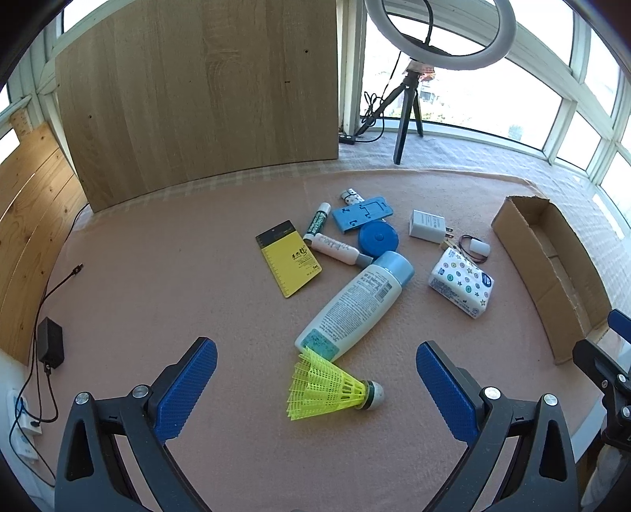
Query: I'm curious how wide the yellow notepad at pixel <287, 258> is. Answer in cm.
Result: 5.1 centimetres
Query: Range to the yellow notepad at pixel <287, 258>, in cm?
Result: 28.1 centimetres
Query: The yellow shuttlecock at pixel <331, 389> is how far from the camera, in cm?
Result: 16.4 centimetres
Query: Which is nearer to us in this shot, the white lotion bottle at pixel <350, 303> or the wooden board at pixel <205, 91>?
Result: The white lotion bottle
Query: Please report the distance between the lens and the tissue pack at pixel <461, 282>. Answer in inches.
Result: 9.3 inches
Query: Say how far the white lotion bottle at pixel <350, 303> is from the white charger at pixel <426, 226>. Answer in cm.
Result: 15.5 centimetres
